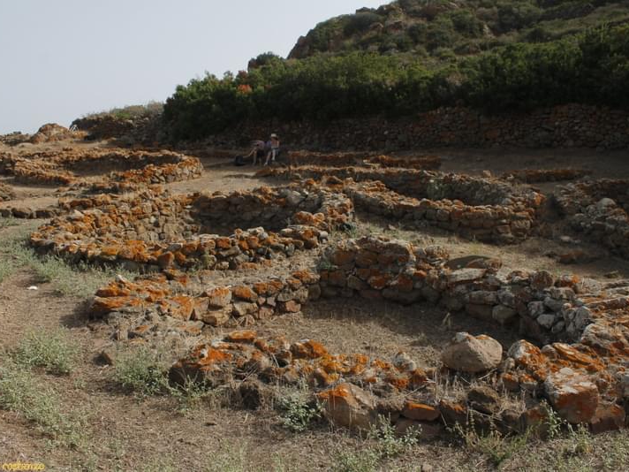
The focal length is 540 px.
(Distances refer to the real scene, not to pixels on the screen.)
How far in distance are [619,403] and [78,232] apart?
27.5ft

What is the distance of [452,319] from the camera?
21.7 feet

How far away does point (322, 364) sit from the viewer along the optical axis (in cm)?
449

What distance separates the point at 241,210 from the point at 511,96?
11587 millimetres

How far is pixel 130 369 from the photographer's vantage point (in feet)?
14.9

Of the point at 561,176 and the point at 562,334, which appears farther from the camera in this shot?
the point at 561,176

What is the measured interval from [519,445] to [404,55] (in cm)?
3232

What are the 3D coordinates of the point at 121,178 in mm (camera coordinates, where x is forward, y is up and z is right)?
(14609, 1559, -5199)

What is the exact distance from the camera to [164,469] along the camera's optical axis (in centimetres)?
333

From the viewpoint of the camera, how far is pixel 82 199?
11601 millimetres

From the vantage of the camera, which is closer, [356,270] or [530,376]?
[530,376]

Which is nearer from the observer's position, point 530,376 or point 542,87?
point 530,376

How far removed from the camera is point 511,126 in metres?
18.7

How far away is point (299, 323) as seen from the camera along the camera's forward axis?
6.63m

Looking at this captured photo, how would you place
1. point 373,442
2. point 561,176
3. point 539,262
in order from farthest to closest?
point 561,176 → point 539,262 → point 373,442

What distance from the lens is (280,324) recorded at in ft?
21.6

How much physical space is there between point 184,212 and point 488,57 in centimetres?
1569

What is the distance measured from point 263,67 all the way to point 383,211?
21.5 metres

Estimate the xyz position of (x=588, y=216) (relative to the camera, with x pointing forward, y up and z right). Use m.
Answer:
(10.09, 0.35, 5.10)

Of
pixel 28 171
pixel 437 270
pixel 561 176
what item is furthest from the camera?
pixel 28 171

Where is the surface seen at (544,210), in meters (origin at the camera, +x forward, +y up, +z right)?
(10.97, 0.51, 4.65)

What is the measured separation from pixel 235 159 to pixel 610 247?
13.5 meters

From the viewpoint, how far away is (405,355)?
469 centimetres
